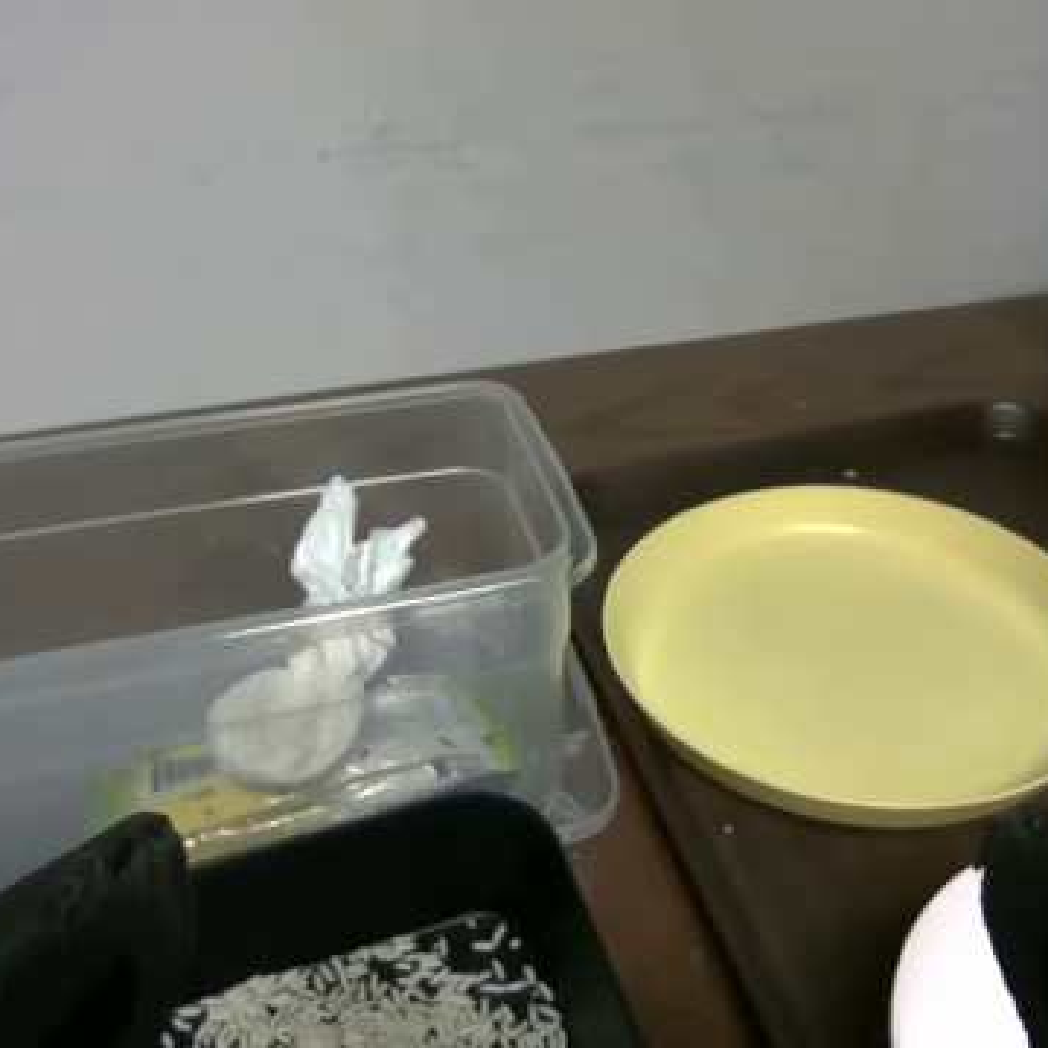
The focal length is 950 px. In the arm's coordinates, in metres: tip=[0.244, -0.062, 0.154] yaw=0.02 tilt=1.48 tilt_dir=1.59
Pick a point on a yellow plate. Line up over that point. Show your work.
Yellow plate: pixel (866, 647)
Where the gripper would land: below the image
Gap right in the image ≈ 0.106 m
Gap up in the image ≈ 0.221 m
Image right, in the arm's axes = (cos(yaw), sin(yaw)) = (cos(0.02), sin(0.02)) = (1.000, 0.020)
Image up, in the arm's axes = (-sin(yaw), cos(yaw)) = (-0.020, 1.000)
Move = gap right × image right + gap up × image up = 0.106 × (1.000, 0.020) + 0.221 × (-0.020, 1.000) = (0.102, 0.223) m
Target = tip + move = (0.244, -0.062) + (0.102, 0.223) = (0.346, 0.161) m
Length of the move = √(0.102² + 0.223²) = 0.245 m
Already lined up (within 0.02 m)? 0.245 ≥ 0.02, so no
